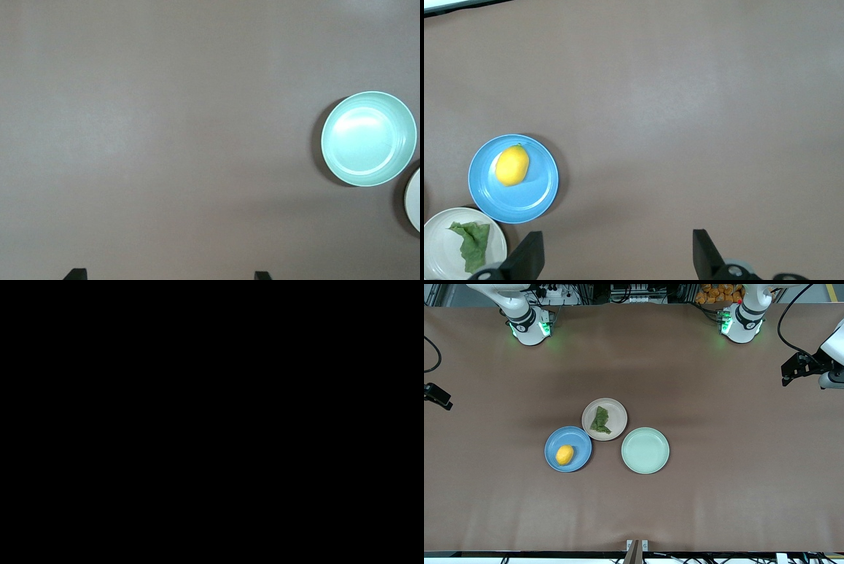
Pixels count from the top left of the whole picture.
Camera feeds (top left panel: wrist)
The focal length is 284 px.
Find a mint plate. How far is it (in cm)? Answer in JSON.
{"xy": [367, 138], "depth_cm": 60.5}
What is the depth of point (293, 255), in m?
0.643
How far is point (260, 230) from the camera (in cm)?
63.8
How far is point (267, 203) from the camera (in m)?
0.631
